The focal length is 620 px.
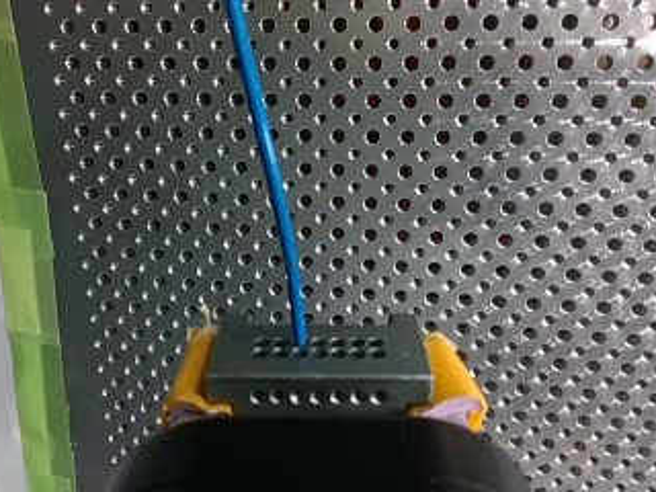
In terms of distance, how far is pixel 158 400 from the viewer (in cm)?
44.5

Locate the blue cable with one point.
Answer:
[267,162]

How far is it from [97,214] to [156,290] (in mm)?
63

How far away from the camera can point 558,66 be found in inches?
13.29

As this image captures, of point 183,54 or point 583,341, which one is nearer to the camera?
point 183,54

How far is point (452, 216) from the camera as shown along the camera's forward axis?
0.371 meters

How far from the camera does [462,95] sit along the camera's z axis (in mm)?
348

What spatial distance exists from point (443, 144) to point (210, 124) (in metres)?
0.139

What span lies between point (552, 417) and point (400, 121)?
0.722 ft

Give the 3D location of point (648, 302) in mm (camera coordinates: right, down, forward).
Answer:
(190, 34, 373)

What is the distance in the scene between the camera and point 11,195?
1.333 feet

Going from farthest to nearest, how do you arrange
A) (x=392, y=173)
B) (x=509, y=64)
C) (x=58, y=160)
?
(x=58, y=160)
(x=392, y=173)
(x=509, y=64)

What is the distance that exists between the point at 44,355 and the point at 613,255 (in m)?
0.390

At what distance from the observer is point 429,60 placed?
344 mm

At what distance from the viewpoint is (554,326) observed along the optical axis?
0.386m

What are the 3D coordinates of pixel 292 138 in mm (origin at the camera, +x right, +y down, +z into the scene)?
(-21, -64, 368)

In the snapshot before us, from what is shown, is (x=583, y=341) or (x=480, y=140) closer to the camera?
(x=480, y=140)

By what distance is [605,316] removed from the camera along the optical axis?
37.9 centimetres

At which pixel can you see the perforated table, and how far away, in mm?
[540,206], 365 mm
